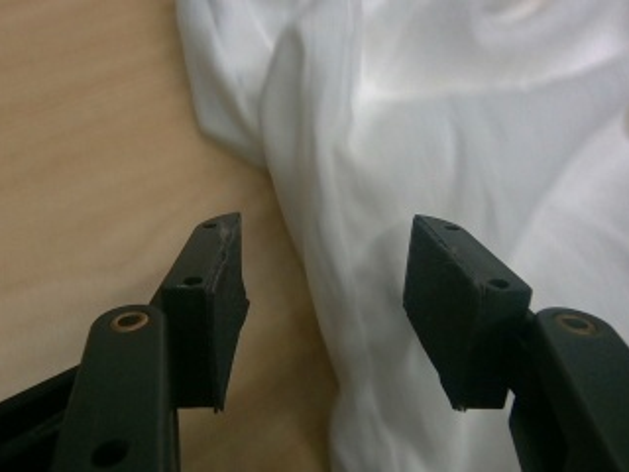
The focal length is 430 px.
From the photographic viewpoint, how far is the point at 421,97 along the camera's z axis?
15.9 cm

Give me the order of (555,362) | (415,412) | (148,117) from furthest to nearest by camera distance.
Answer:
1. (148,117)
2. (415,412)
3. (555,362)

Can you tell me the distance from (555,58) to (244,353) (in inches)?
6.96

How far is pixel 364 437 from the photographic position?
9.3 cm

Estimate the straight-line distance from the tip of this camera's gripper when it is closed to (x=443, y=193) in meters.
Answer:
0.045

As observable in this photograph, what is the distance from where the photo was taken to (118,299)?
129mm

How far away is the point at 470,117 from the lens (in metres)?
0.159

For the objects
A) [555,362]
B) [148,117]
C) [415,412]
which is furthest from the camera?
[148,117]

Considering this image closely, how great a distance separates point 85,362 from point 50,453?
1.5 centimetres

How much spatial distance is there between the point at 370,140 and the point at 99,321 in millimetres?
94

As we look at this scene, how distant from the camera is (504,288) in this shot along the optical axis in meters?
0.074

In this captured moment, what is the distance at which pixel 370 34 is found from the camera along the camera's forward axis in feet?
0.542

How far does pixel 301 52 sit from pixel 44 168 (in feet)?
0.325

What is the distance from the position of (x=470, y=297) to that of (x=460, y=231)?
0.021 m

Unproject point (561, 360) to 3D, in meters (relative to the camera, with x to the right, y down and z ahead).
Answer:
(0.034, 0.018, 0.062)

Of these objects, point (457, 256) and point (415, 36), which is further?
point (415, 36)

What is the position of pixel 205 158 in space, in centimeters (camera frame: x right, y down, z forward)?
(-4.1, -2.9, 15.7)

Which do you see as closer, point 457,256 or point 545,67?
point 457,256

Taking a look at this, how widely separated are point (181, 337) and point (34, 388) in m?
0.023

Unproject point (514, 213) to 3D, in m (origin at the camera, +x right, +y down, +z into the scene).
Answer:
(0.062, -0.007, 0.136)

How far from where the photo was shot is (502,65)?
180mm

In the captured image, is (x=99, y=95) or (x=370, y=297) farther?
(x=99, y=95)

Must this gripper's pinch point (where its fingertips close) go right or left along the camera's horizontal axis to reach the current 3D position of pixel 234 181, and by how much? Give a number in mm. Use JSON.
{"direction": "left", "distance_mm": 31}

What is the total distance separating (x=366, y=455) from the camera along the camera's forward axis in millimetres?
92

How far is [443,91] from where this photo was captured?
16.6cm

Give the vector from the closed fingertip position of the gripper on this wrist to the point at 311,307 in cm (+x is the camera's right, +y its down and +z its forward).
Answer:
(-0.3, 1.5, 2.2)

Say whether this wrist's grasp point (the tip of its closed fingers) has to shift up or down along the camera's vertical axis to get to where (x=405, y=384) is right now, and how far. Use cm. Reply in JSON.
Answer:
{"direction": "down", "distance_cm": 2.6}
